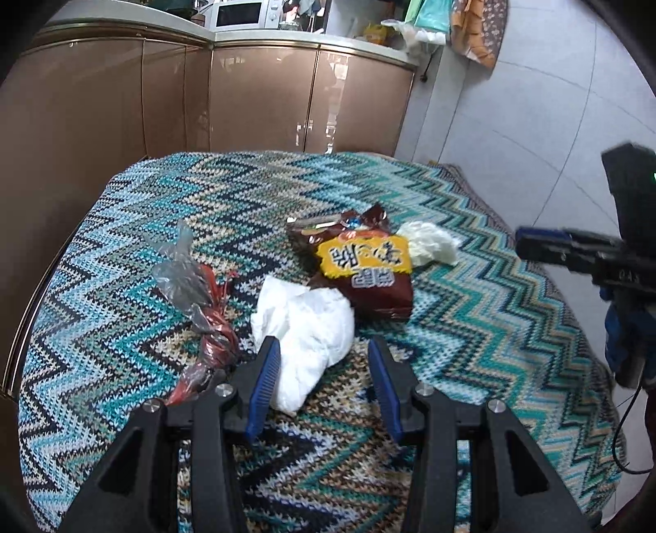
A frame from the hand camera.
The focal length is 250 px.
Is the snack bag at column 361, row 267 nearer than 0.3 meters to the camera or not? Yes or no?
yes

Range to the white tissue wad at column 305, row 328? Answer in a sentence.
The white tissue wad at column 305, row 328 appears at a camera distance of 0.135 meters.

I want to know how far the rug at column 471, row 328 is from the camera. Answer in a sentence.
The scene depth at the rug at column 471, row 328 is 0.173 meters.

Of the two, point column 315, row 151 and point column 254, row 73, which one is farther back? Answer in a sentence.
Measured from the camera, the farther of point column 315, row 151 and point column 254, row 73 is point column 315, row 151.

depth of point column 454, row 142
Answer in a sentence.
The distance from the camera to point column 454, row 142 is 0.875 meters.

